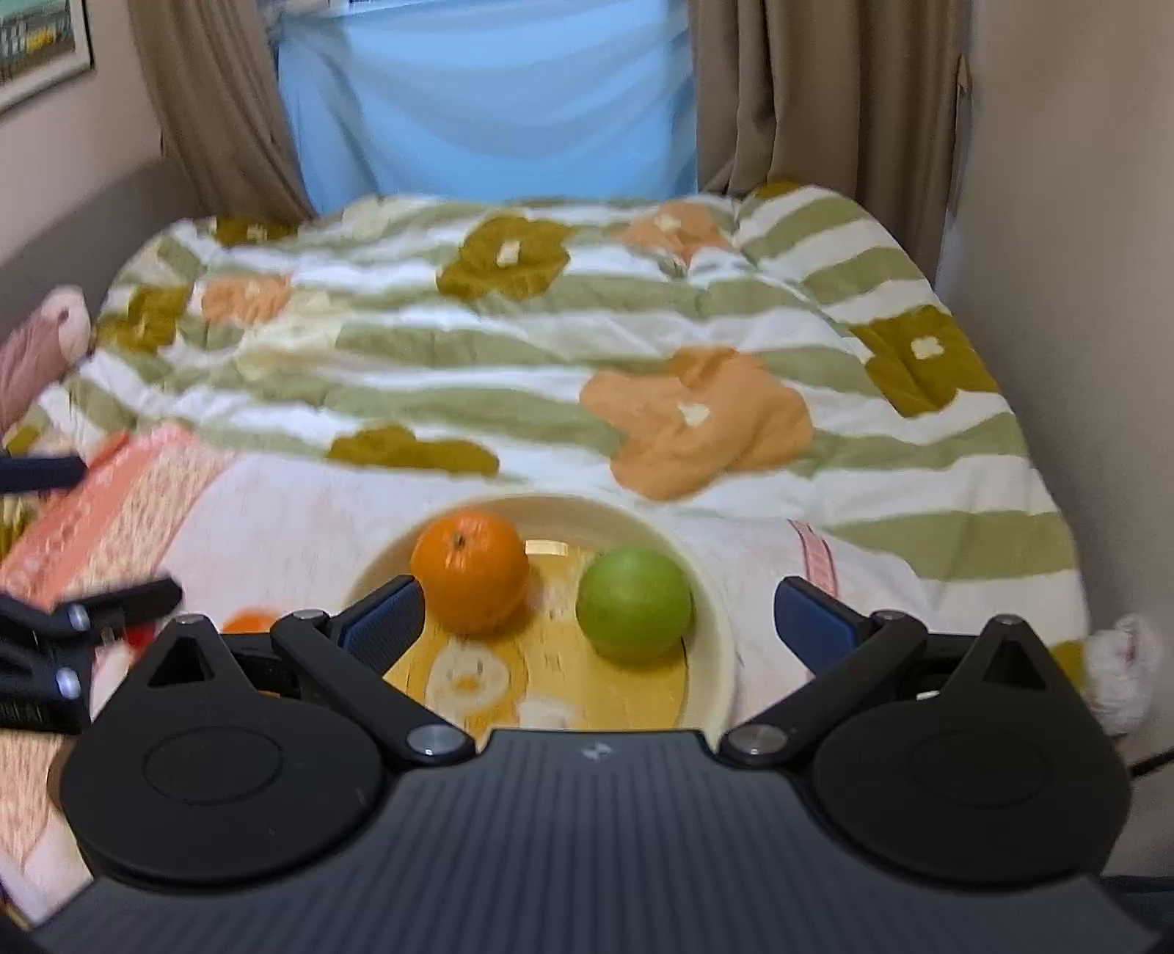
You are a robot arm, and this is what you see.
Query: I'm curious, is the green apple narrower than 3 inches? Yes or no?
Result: Yes.
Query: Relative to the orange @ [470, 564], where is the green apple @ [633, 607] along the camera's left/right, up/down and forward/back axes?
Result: 3.0 inches right, 0.6 inches down, 0.7 inches back.
